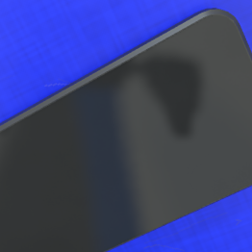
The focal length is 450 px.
Operator: What is the direct line distance between the phone at (104, 159) and the spot at (178, 32)? (in millimeters) Leave out the unit.
Robot: 59
Operator: How far into the scene is the spot at (115, 15), counting from the camera? (in millimeters) Leave out the unit.
Robot: 178
Operator: Say the depth of the phone at (104, 159). (in millimeters) Leave out the unit.
Robot: 190
Operator: Farther one, the spot at (159, 245) or the spot at (212, 117)?
Robot: spot at (159, 245)
Operator: From this vantage point, how far off is the spot at (178, 32)? (in millimeters) Leave out the unit.
Robot: 175
Operator: What depth would a depth sensor at the camera report for the spot at (129, 1)? (in millimeters) Leave out the unit.
Robot: 177
Operator: Depth to the spot at (20, 103), please. (in millimeters) Leave out the unit.
Robot: 186
